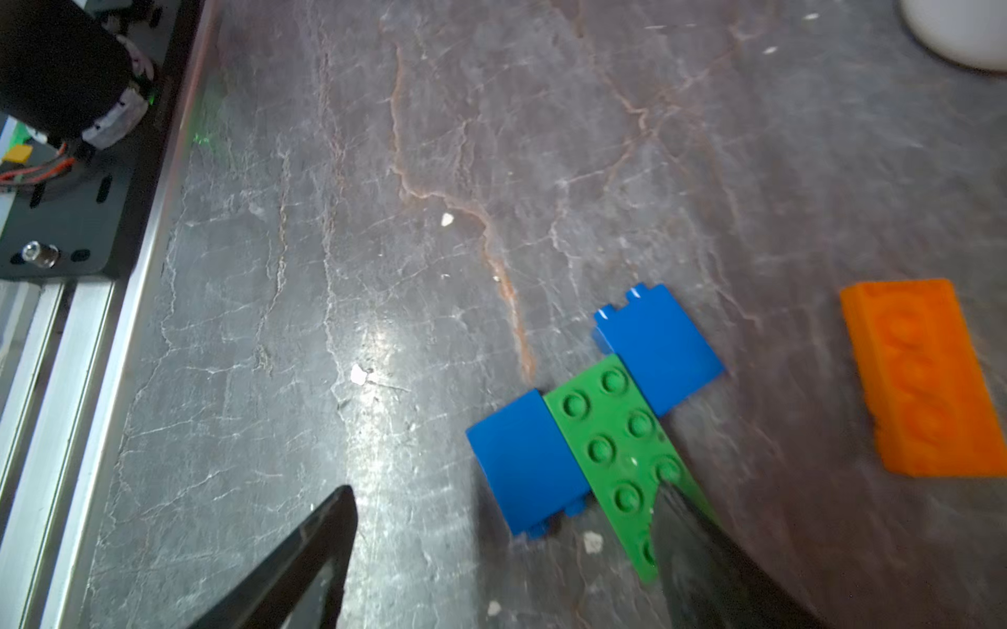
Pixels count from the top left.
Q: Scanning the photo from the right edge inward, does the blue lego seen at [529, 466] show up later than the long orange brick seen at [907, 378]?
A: Yes.
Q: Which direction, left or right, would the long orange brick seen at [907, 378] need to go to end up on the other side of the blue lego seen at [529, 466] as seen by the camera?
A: Left.
